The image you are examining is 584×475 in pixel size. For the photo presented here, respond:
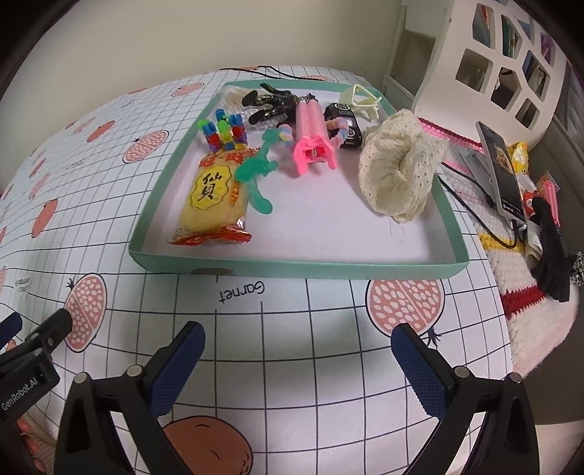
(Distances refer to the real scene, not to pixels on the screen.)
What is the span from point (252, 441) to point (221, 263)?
10.5 cm

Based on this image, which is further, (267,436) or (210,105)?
(210,105)

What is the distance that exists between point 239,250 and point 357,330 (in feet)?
0.304

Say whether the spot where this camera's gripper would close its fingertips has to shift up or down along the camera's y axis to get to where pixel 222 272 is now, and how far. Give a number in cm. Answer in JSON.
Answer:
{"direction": "up", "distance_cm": 2.8}

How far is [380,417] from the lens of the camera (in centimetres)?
10.3

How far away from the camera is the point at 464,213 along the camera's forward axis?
0.617 ft

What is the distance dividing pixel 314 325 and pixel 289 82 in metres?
0.316

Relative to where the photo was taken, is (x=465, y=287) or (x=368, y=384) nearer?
(x=368, y=384)

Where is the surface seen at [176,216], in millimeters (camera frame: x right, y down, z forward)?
(-95, -33, 159)

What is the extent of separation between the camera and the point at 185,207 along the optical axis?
133 millimetres

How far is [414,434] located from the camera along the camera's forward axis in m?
0.095

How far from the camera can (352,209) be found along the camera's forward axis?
170mm

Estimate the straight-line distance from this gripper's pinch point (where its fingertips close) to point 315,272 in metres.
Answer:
0.030

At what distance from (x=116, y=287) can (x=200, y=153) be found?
0.151 metres

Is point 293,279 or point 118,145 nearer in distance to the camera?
point 293,279

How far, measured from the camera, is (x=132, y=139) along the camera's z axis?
22.4cm

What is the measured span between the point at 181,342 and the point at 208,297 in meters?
0.053

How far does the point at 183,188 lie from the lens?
17.4cm

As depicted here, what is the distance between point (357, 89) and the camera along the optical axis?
20.3 cm

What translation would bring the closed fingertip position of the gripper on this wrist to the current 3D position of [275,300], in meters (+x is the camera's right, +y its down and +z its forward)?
(-0.014, -0.010, 0.006)

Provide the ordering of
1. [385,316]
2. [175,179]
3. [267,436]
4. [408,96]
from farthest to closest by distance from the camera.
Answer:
[408,96] > [175,179] > [385,316] > [267,436]

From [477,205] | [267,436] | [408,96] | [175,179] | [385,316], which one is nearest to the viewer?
[267,436]

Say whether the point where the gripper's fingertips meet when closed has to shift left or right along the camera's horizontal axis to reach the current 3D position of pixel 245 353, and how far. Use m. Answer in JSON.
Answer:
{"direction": "left", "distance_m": 0.030}

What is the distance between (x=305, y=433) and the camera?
0.098 metres

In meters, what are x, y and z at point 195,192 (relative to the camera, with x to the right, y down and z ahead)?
(-0.068, -0.044, 0.137)

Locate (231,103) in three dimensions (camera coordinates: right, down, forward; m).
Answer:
(-0.073, -0.175, 0.203)

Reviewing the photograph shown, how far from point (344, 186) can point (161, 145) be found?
218 mm
